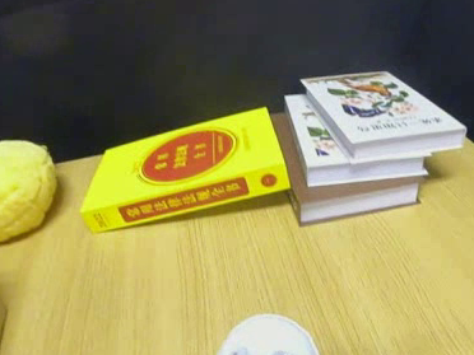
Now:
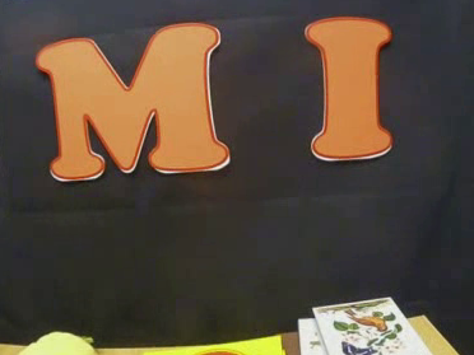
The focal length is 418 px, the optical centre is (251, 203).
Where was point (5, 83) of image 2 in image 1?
out of view
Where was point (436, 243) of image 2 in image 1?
[426, 35]
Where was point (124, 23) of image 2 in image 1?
out of view
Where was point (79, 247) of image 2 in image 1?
[29, 55]
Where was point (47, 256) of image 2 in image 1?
out of view
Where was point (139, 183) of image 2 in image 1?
out of view
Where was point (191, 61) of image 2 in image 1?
out of view
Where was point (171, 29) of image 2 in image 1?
out of view
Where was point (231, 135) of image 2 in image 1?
out of view
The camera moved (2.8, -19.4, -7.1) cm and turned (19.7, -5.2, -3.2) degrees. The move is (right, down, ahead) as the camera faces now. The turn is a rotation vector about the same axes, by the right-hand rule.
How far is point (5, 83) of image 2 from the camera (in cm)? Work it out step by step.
In image 1: out of view, so can't triangulate
Depth by eye ≈ 71.8 cm
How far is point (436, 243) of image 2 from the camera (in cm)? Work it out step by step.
In image 1: (426, 35)
Lens distortion: too large to triangulate
Depth by eye ≈ 80.3 cm
